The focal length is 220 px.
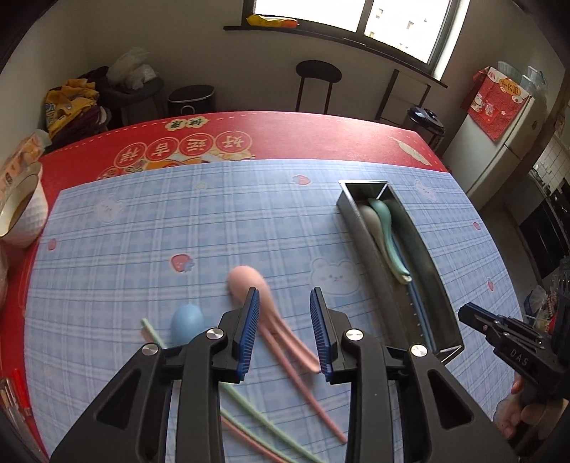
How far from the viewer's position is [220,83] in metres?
0.912

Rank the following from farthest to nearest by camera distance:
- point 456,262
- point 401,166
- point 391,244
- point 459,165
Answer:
point 459,165 > point 401,166 > point 456,262 > point 391,244

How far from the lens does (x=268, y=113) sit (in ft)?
1.562

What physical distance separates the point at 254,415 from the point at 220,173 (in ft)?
1.101

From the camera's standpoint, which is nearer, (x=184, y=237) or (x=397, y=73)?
(x=184, y=237)

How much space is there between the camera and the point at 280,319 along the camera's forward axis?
0.218m

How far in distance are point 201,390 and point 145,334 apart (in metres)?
0.183

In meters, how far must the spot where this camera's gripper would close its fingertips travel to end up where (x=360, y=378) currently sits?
0.080

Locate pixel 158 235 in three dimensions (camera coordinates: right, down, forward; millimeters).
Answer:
(-165, -1, 258)

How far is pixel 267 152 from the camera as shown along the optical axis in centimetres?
38.1

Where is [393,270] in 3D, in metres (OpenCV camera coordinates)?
(0.151, 0.046, 0.271)

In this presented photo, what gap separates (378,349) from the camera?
2.59 inches

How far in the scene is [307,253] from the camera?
276 mm

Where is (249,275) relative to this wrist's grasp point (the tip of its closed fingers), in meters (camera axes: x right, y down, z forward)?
(-0.036, 0.007, 0.102)

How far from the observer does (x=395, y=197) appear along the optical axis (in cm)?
30.7

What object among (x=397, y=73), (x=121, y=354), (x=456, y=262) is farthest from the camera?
(x=397, y=73)

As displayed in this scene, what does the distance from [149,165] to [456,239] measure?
1.982 feet

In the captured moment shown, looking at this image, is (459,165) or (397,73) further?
(459,165)

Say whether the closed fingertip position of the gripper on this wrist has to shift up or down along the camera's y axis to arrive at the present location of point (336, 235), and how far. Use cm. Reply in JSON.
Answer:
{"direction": "up", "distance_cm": 3.6}

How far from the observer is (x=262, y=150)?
1.253 ft

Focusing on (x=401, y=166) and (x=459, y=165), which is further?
(x=459, y=165)

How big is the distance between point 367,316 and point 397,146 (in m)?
0.466

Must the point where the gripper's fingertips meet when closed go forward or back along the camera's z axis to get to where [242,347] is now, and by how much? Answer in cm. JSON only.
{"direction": "back", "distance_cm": 5.7}

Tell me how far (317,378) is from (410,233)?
9.15 inches

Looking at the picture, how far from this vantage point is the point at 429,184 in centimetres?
42.1

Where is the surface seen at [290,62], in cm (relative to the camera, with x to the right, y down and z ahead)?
(4.0, -92.4, 89.1)

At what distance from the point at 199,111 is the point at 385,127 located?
2.603 ft
